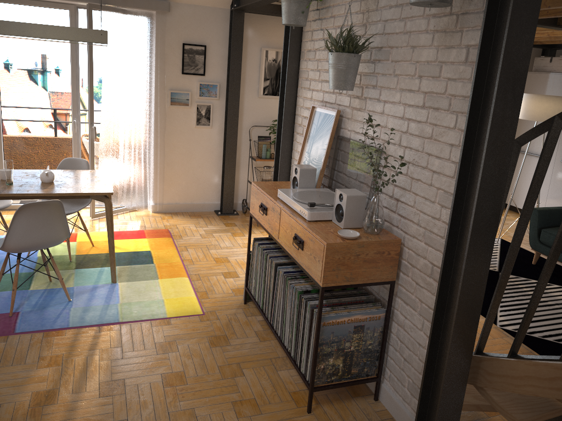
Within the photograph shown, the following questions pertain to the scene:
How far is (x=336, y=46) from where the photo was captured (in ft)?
8.72

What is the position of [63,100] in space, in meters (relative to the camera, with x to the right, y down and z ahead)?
(-2.39, -0.99, 5.35)

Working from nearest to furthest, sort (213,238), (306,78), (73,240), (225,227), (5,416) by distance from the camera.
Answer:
(5,416) → (306,78) → (73,240) → (213,238) → (225,227)

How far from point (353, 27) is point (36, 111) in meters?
3.99

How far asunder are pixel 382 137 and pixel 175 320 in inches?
74.9

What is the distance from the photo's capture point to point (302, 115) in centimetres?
377

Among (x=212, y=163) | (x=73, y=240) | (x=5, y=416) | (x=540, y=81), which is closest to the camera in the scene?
(x=5, y=416)

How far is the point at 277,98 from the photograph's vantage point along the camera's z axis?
5896 mm

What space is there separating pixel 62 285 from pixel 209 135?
8.97 ft

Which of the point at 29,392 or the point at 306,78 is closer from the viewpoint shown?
the point at 29,392

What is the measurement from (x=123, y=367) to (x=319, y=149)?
1.82 meters

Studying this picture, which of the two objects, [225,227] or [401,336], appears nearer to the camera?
[401,336]

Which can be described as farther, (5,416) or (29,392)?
(29,392)

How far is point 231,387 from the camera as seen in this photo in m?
2.74

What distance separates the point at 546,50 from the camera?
23.3 feet

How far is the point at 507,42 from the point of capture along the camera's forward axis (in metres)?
1.76

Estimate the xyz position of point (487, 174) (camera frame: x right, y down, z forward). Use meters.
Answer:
(0.80, -0.06, 1.89)

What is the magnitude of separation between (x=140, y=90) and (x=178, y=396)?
3595 mm

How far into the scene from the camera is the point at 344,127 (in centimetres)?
313

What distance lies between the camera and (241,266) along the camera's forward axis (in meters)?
4.41

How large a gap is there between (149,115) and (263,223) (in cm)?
273

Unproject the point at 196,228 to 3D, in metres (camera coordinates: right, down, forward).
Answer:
(-0.93, 0.43, 5.31)

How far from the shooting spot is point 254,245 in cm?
350
